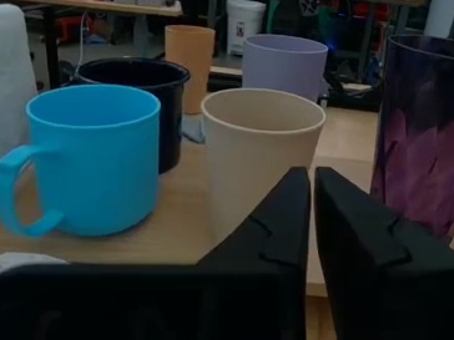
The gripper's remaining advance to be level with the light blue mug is 13.5cm.
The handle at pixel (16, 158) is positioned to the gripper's left.
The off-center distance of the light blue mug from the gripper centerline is 13.0cm left.
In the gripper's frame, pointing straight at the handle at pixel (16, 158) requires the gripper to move down.
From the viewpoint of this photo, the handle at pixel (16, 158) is 23.1cm away.
